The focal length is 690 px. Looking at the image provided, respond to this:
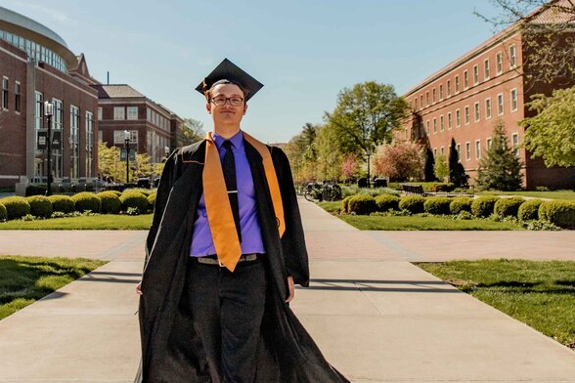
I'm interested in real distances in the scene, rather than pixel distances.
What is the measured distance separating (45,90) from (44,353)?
58.8 m

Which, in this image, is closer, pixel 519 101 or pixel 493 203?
pixel 493 203

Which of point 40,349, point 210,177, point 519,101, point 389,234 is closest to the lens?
point 210,177

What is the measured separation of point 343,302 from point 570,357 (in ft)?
9.00

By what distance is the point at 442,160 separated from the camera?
219 feet

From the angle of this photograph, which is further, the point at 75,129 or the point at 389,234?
the point at 75,129

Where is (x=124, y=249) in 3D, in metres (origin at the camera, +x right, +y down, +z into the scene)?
(-3.06, 1.08, 13.02)

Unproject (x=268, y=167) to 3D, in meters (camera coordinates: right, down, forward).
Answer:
(-0.10, -0.12, 3.37)

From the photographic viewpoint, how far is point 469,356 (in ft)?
18.0

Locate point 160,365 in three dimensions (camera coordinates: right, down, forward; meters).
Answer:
(-0.60, 0.81, 3.31)

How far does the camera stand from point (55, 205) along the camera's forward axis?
23.4m

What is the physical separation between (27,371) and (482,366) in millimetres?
3236

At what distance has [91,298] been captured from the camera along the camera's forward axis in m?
7.76

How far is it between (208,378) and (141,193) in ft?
75.9

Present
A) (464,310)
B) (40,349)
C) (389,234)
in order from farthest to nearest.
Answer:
(389,234)
(464,310)
(40,349)

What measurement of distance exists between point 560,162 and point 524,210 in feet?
69.5

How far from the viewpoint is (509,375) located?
495 cm

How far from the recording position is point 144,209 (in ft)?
83.4

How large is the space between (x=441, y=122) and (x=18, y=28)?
42613 mm

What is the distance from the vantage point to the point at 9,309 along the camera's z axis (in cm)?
716

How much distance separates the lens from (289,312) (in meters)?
3.39

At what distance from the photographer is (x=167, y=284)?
10.7 feet

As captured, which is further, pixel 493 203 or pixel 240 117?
pixel 493 203
